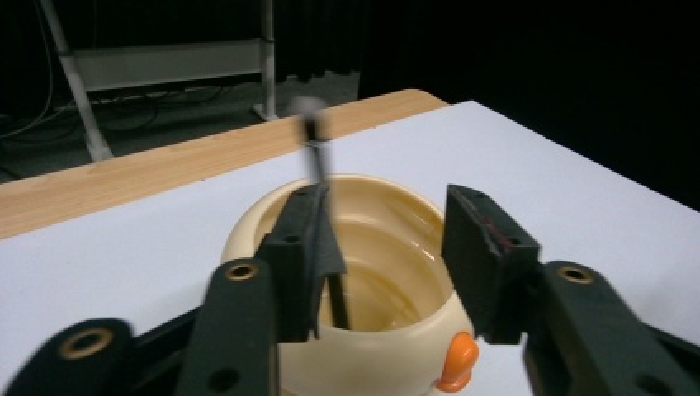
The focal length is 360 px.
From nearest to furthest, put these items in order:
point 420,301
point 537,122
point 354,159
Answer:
point 420,301 < point 354,159 < point 537,122

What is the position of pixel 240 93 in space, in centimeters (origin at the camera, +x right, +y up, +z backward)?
(-61.8, 59.5, -203.5)

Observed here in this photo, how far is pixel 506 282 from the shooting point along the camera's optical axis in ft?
0.239

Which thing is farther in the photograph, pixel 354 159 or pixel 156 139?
pixel 156 139

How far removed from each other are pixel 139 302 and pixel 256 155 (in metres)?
0.196

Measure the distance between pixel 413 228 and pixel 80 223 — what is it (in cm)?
23.6

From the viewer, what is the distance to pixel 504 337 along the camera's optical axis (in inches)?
3.06

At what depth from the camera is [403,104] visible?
524 mm

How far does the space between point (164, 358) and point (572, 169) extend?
44.7 centimetres

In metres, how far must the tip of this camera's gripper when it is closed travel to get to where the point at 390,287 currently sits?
0.091

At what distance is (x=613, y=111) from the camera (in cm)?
92.9

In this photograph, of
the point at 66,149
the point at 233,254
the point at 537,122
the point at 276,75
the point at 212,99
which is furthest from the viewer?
the point at 276,75

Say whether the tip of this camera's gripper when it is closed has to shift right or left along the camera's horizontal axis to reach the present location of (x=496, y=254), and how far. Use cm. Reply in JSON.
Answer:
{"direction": "right", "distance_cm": 1.9}

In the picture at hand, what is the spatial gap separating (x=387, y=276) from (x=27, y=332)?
195 millimetres

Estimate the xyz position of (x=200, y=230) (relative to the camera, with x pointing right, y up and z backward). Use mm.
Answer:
(-108, -24, -261)

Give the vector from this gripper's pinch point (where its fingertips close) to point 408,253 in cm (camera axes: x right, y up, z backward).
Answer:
(2.0, -2.2, -6.9)

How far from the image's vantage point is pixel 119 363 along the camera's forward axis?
0.166ft

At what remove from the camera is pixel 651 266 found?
291 millimetres

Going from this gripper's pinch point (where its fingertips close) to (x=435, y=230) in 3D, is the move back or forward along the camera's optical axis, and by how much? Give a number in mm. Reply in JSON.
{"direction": "forward", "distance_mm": 51}

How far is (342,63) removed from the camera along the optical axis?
7.645 feet

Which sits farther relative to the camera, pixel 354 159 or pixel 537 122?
pixel 537 122

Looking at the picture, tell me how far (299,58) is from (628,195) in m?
2.024

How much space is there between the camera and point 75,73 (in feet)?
4.018

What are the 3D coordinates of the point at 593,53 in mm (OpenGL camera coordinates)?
(639, 375, -923)

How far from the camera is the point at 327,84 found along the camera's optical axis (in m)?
2.306

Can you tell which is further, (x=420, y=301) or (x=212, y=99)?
(x=212, y=99)

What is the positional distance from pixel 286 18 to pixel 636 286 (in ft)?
6.668
